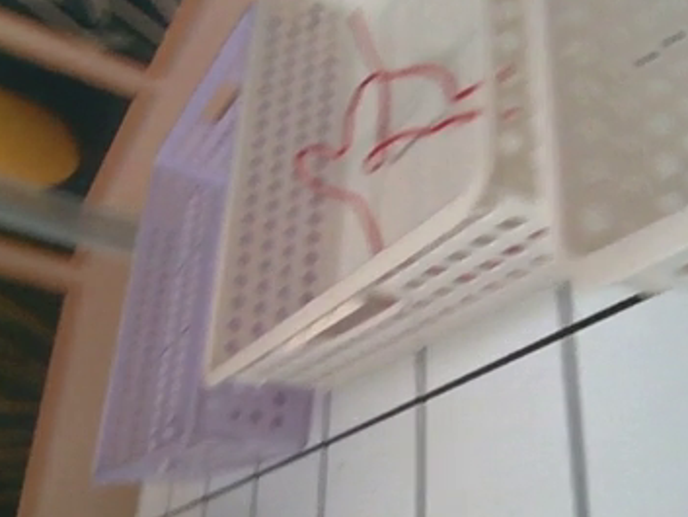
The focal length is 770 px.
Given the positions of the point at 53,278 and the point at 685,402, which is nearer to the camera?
the point at 685,402

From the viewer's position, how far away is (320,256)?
0.510m

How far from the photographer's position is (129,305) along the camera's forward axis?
707 mm

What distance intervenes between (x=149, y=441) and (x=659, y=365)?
502 mm

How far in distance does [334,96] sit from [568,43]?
33.4 cm

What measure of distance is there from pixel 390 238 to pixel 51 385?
0.571 metres

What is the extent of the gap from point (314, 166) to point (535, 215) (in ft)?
0.944

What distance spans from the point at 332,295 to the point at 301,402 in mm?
181

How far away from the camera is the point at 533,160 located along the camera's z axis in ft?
0.853

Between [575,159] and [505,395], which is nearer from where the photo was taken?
[575,159]

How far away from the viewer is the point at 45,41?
743 millimetres

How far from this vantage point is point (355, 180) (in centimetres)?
52.5

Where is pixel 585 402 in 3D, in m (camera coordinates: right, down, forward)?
(0.092, 0.055, 0.292)

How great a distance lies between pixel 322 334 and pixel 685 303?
156 mm

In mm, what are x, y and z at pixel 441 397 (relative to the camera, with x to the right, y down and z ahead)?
(47, 67, 373)

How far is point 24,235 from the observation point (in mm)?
939

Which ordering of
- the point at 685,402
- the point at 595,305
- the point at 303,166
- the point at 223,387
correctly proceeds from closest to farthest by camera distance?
the point at 685,402
the point at 595,305
the point at 223,387
the point at 303,166

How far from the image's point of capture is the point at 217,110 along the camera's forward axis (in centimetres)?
69.7

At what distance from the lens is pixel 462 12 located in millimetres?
463

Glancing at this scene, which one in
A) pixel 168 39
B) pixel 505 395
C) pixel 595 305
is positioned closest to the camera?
pixel 595 305

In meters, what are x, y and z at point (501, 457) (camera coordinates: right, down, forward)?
(0.067, 0.084, 0.322)

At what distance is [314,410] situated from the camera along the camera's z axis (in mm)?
486
